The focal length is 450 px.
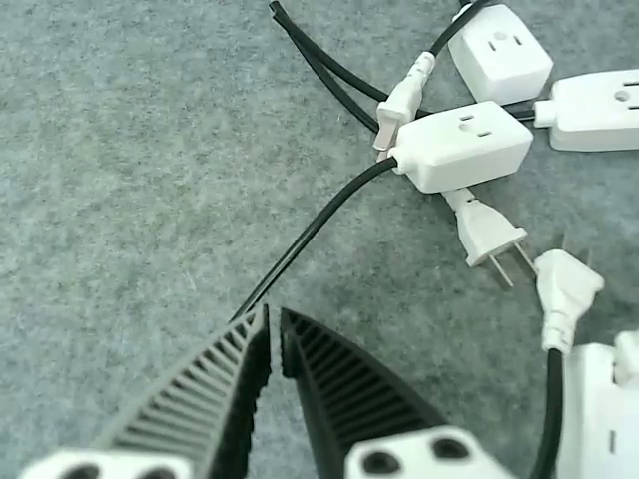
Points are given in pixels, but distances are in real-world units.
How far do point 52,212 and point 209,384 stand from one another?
156 millimetres

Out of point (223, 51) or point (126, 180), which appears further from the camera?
point (223, 51)

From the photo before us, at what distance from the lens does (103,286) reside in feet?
0.628

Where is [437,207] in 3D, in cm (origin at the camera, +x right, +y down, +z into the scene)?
(5.3, -1.5, 19.8)

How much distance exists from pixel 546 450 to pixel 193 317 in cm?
13.4

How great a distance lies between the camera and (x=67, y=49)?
0.795 feet

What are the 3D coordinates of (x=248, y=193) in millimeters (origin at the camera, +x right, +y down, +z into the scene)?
(-32, -21, 206)

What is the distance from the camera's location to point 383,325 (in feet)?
0.593

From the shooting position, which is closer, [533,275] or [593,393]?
[593,393]

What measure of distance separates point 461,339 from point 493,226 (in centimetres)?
4.7

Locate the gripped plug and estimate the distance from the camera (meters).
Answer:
[564,284], 0.167 meters

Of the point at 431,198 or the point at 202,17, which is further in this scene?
the point at 202,17

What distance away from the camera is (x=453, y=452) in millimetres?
76

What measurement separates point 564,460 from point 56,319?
19.7 centimetres

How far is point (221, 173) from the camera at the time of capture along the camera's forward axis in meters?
0.210

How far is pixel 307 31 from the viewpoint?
0.240 meters

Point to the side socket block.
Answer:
(599, 108)

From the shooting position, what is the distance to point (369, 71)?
22.8 cm

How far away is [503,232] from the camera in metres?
0.179

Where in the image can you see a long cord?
(309, 234)
